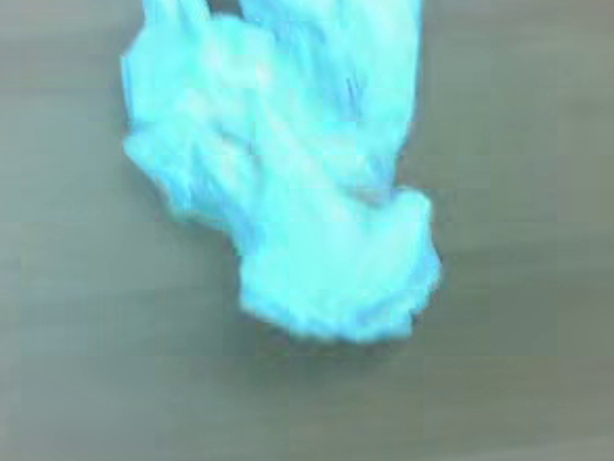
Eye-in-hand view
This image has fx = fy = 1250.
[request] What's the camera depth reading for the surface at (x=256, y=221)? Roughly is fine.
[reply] Around 10 inches.
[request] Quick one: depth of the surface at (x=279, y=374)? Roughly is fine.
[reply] Estimated at 11 inches.
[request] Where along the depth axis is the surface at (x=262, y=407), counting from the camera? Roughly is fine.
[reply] Roughly 11 inches.
